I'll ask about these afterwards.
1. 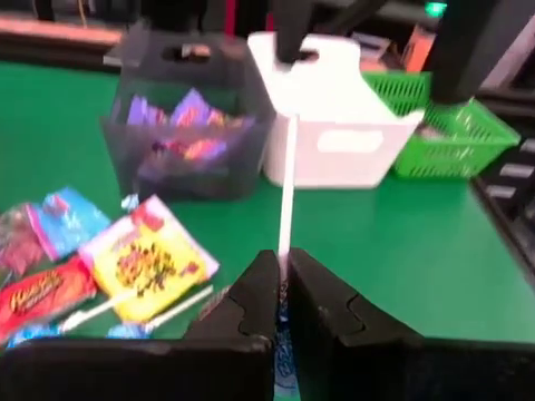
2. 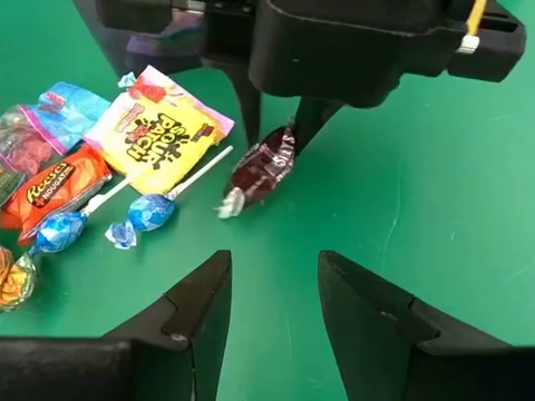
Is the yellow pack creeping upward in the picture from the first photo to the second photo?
yes
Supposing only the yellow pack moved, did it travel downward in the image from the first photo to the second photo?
no
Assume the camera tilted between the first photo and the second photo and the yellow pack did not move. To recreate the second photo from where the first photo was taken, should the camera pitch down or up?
down
